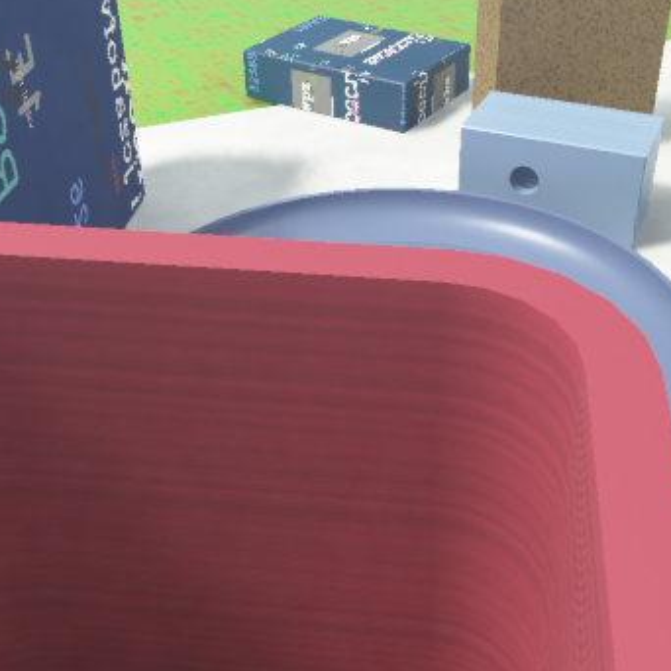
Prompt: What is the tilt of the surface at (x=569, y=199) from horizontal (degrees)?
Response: 90°.

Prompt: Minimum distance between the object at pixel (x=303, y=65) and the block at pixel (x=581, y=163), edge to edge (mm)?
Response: 54 mm.

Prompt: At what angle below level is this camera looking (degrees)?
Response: 34°.

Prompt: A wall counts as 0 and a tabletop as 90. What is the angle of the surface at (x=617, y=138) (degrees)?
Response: 90°.

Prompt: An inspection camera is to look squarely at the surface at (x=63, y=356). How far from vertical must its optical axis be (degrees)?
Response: 90°.

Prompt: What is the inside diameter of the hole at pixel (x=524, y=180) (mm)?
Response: 11 mm.

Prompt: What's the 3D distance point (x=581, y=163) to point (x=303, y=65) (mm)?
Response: 159 mm.

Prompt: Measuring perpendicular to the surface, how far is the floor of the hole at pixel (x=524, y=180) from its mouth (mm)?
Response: 5 mm.

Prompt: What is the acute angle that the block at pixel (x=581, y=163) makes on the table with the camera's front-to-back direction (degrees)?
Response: 65°.

